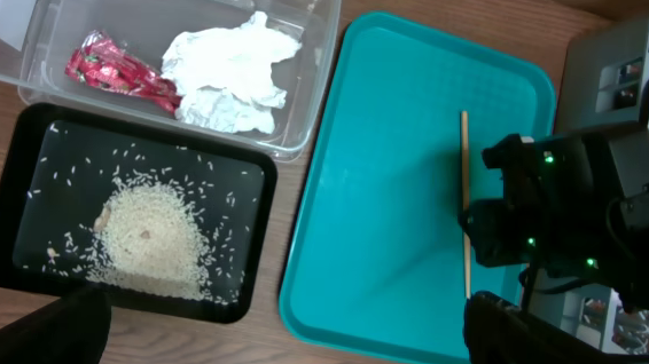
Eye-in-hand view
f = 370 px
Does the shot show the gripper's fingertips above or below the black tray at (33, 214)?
Below.
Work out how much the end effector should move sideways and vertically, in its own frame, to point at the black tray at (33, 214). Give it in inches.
Left 10.9 inches / down 5.6 inches.
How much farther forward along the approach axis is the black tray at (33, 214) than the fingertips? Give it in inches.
About 10.6 inches.
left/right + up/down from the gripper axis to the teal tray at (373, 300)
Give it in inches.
Right 4.1 inches / down 10.6 inches.
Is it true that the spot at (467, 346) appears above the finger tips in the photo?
No.
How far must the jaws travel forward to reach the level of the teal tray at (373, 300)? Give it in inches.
About 10.7 inches.
